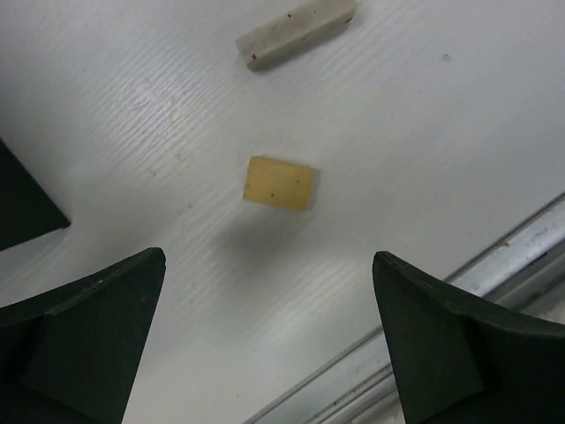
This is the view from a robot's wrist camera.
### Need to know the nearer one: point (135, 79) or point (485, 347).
Point (485, 347) is the nearer one.

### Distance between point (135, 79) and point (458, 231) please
My estimate is 18.5 cm.

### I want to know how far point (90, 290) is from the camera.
9.5 cm or so.

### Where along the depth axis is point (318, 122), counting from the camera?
That's 17.3 cm.

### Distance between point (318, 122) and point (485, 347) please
About 13.0 cm, straight-line.

